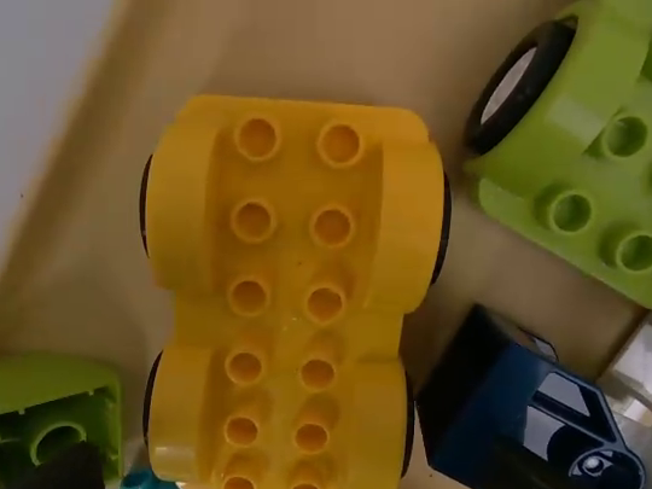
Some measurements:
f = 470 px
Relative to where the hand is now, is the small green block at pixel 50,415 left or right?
left
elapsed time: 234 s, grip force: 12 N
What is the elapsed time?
234 seconds
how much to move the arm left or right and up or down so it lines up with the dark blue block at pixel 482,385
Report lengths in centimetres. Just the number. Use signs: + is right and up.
[4.1, 1.1]
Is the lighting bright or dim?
Dim
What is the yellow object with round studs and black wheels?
It is a toy building-block vehicle base.
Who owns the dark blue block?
I can't tell from the photo who owns it.
